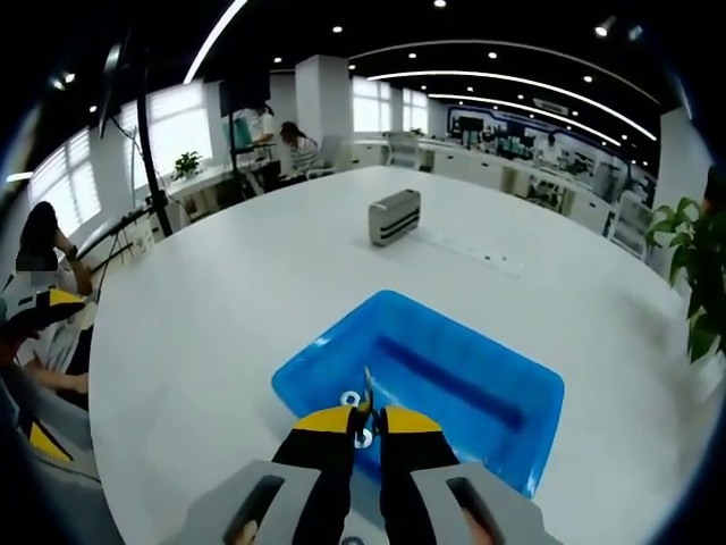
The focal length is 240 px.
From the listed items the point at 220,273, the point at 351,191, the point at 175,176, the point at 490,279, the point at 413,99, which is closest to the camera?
the point at 490,279

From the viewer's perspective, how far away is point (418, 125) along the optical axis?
557.0 centimetres

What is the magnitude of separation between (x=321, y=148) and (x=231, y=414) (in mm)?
2446

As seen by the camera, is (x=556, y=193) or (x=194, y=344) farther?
(x=556, y=193)

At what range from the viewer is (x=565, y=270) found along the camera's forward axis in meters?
0.322

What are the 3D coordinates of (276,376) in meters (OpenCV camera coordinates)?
(-0.056, 0.054, 0.135)

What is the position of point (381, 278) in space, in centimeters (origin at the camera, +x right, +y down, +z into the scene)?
(2.0, -1.4, 30.4)

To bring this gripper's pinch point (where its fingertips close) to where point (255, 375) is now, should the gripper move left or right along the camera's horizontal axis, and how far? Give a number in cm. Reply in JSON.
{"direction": "left", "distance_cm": 10.4}

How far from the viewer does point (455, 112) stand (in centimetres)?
501.5

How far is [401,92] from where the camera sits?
477.5cm

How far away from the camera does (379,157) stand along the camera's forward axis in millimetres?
2700

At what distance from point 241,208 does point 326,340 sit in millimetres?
603

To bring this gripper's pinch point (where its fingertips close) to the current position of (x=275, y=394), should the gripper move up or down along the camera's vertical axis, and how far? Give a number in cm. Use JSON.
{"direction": "down", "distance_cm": 2.6}

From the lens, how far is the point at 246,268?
13.06 inches

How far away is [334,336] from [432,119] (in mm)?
7498

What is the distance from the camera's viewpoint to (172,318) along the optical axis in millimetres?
244

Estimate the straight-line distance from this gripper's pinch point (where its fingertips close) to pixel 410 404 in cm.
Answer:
6.0

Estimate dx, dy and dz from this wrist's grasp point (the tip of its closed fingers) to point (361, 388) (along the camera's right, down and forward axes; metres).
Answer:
(-0.008, 0.018, 0.057)

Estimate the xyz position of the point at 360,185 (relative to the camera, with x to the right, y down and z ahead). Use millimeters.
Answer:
(-19, -320, 692)

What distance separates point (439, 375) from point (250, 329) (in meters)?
0.195

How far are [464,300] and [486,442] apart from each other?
0.552ft

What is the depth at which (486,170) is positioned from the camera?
1963mm

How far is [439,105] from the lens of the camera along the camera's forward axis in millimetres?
5206

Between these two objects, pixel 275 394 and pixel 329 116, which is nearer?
pixel 275 394

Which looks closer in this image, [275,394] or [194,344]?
[275,394]

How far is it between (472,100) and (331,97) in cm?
384.4

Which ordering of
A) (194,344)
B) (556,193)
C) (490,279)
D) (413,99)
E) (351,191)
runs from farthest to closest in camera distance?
(413,99), (556,193), (351,191), (490,279), (194,344)
